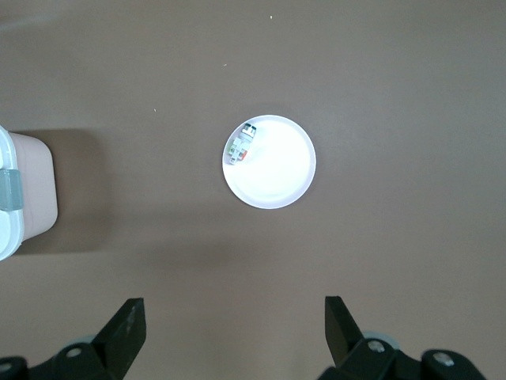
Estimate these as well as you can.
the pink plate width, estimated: 19 cm
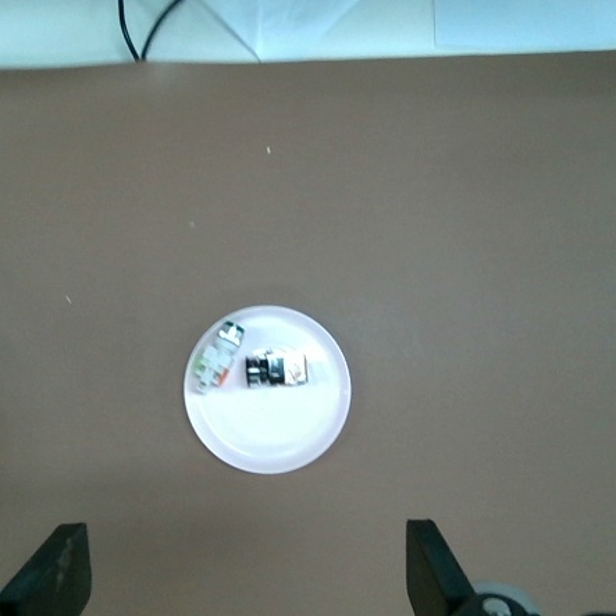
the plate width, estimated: 19 cm
